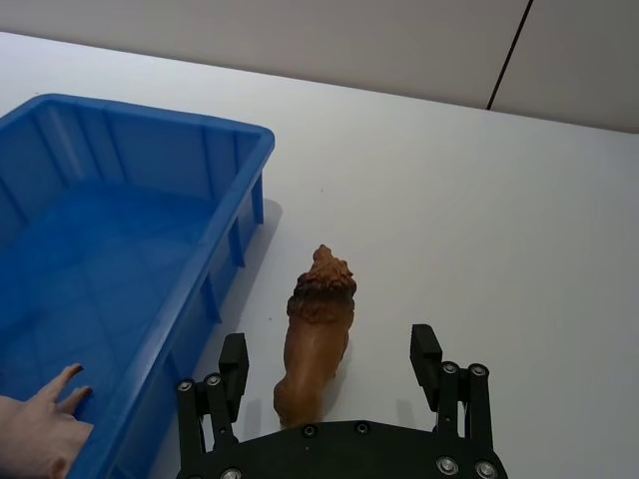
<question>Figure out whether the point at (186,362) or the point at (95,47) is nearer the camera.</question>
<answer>the point at (186,362)</answer>
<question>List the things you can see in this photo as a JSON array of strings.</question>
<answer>["blue plastic bin", "brown toy animal", "pale pink toy figure", "black gripper", "white table"]</answer>
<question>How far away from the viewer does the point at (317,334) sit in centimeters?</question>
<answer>18.6 cm</answer>
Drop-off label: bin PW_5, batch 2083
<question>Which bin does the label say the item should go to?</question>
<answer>Bin PW_5</answer>
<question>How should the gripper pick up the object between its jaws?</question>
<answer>Close gently around its body.</answer>
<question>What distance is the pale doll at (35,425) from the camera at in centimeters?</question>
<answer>16.5 cm</answer>
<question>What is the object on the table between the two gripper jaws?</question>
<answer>It is a brown toy animal that looks like a lion with a darker mane.</answer>
